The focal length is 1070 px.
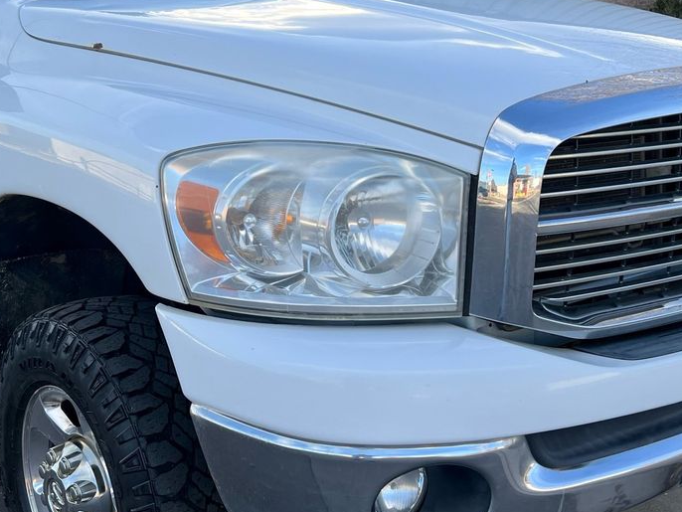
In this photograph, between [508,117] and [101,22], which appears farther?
[101,22]

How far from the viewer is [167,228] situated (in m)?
2.06

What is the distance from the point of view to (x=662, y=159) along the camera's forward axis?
2.15m

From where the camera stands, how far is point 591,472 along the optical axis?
6.75 feet

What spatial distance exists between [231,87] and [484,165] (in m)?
0.59

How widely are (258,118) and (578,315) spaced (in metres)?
0.72

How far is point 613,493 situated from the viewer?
6.91 ft

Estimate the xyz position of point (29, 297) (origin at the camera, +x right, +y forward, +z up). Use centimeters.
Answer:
(-81, 273, -11)

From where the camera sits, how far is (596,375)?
2019mm

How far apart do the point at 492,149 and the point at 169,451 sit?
0.89m

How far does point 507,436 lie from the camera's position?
76.8 inches

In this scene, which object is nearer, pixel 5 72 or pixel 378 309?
pixel 378 309

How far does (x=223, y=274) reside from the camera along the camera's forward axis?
2004 mm

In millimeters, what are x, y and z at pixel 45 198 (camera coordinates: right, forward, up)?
(-684, 2439, 133)

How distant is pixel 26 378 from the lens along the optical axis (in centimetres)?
246

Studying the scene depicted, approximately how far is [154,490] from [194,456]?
0.35ft

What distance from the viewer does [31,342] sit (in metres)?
2.40

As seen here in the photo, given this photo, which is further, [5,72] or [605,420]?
[5,72]

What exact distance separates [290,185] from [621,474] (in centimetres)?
84

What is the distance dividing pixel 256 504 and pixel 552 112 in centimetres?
90

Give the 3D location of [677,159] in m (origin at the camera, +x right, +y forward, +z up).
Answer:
(0.66, 2.15, 0.19)
